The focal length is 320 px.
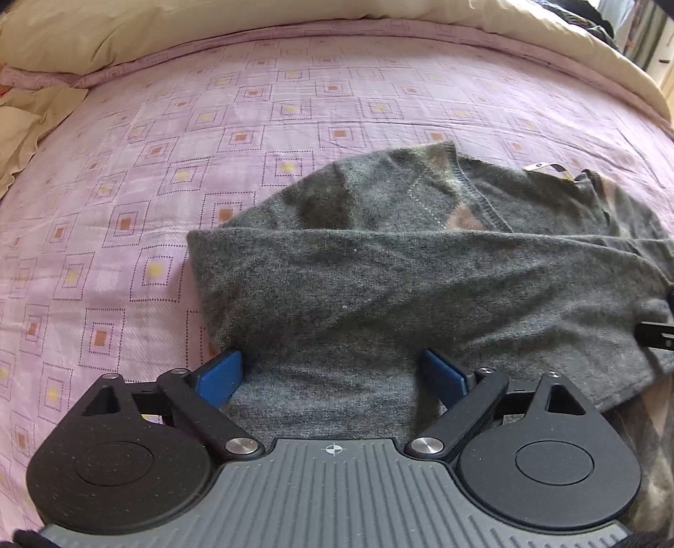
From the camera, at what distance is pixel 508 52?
0.378 meters

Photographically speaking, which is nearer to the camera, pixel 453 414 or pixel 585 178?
pixel 453 414

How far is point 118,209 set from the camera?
19.7 centimetres

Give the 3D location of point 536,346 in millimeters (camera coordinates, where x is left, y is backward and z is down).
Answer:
(-107, -138, 34)

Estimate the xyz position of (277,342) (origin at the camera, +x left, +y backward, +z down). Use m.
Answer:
(0.025, -0.139, 0.027)

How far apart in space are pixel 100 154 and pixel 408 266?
317 millimetres

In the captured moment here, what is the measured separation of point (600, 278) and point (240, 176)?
10.48 inches

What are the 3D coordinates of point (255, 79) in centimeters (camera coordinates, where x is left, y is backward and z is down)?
(8.5, -28.7, -22.3)

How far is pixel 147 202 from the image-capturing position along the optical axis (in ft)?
0.653

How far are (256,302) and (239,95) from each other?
24.2 centimetres

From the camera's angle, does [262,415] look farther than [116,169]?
No

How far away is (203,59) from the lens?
1.096 ft

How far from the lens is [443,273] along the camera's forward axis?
0.153 metres

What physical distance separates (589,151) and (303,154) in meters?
0.325

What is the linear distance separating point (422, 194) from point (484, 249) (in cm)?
5.9

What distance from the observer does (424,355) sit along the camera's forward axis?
0.445 feet

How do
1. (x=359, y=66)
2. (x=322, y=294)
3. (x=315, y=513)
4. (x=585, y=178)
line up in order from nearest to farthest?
(x=315, y=513) < (x=322, y=294) < (x=585, y=178) < (x=359, y=66)

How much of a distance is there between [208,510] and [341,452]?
31mm

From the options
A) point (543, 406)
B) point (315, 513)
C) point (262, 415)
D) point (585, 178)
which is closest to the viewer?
point (315, 513)

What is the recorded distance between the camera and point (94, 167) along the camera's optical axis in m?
0.228

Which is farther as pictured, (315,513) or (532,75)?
(532,75)

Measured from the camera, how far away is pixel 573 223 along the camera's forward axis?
0.622ft

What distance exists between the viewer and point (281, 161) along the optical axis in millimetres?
216
